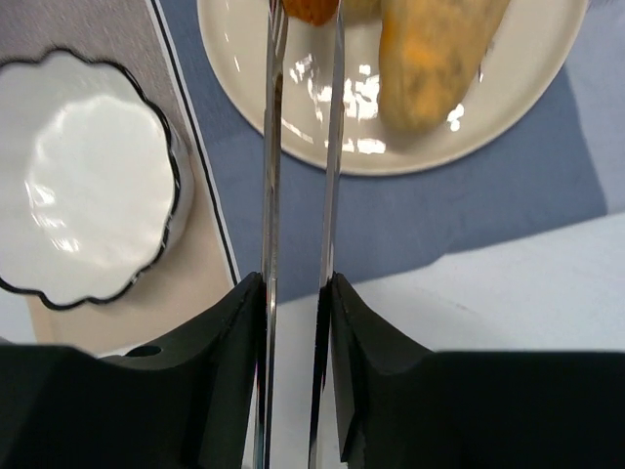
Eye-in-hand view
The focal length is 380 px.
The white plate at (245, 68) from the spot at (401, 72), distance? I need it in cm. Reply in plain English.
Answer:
A string stretched from the white plate at (245, 68) to the spot at (401, 72) would measure 9.6 cm.
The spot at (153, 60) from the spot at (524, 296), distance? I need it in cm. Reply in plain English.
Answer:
A string stretched from the spot at (153, 60) to the spot at (524, 296) would measure 26.4 cm.
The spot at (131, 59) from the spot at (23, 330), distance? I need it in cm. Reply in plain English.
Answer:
A string stretched from the spot at (131, 59) to the spot at (23, 330) would measure 20.2 cm.
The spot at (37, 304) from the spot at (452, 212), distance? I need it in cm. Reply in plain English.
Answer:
A string stretched from the spot at (37, 304) to the spot at (452, 212) would measure 28.0 cm.
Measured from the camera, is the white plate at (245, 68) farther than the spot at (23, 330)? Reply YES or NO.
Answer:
NO.
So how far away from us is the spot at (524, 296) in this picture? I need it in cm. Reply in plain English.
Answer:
From the lens, the spot at (524, 296) is about 21.8 cm away.
